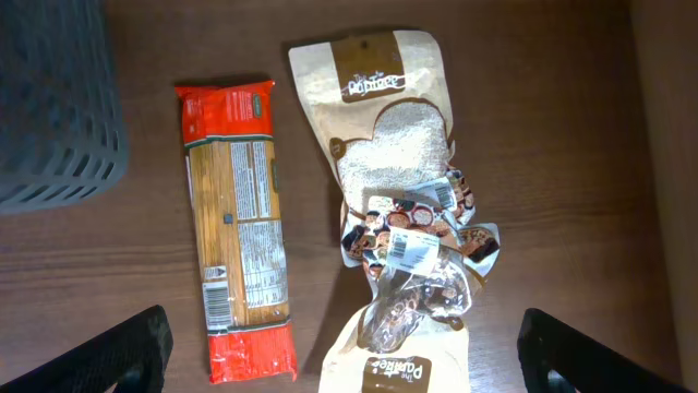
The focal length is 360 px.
Input: In this wrist camera shot, should the barcode label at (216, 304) be moved to the right or to the left to line up with the gripper?
[A] right
[B] left
Output: A
Input: Hey, the place where the orange-topped packet at (226, 114) is: how would the barcode label at (216, 304) have to move to get there, in the camera's left/right, up/down and forward/back?
[A] 6 mm to the right, 180 mm down, 10 mm forward
[B] 6 mm to the right, 180 mm up, 10 mm forward
Output: B
